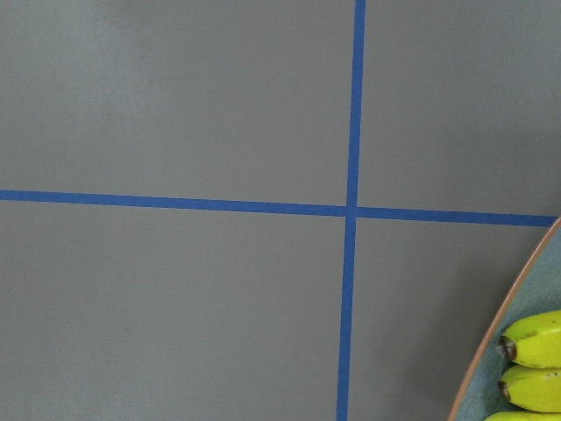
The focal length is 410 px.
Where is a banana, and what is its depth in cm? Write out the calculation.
Position in the image: (530, 341)
Endpoints: (529, 316), (529, 366)
Size in pixels = 366 - 316 = 50 px
Physical size ≈ 3.6 cm
Distance = focal length * physical size / size in pixels = 410 * 3.6 / 50 = 29.5 cm
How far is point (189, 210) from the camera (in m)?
0.39
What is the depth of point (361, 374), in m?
0.37
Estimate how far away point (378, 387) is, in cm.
36.8
